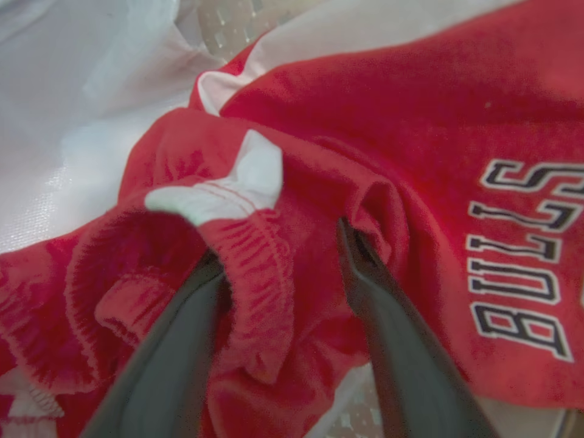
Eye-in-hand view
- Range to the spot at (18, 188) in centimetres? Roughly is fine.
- 12 centimetres.
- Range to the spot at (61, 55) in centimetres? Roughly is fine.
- 11 centimetres.
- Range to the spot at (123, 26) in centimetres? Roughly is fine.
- 10 centimetres.
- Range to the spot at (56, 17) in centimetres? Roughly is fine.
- 9 centimetres.
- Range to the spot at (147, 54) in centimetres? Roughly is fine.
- 11 centimetres.
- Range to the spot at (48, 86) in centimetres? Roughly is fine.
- 11 centimetres.
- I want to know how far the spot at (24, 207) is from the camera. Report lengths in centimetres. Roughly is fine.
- 13 centimetres.
